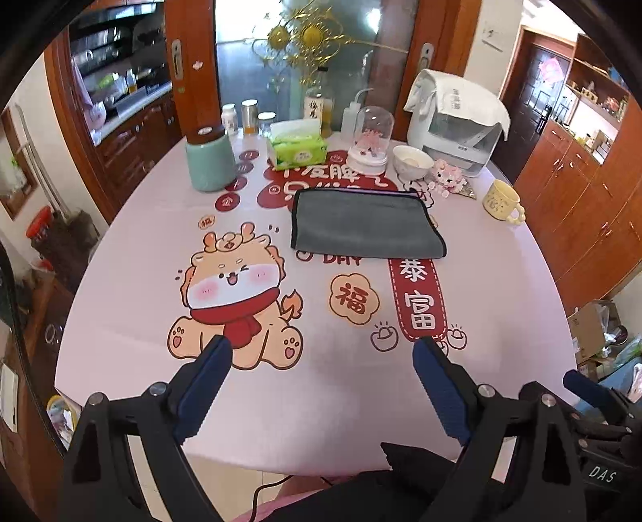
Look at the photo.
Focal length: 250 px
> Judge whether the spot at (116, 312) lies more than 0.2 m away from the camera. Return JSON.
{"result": true}
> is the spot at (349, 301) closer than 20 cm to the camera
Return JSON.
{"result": false}
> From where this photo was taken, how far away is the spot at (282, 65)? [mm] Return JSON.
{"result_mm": 614}
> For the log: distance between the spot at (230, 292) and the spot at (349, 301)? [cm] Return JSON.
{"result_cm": 19.0}
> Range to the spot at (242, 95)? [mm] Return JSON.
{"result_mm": 673}
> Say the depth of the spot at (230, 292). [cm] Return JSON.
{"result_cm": 37.7}
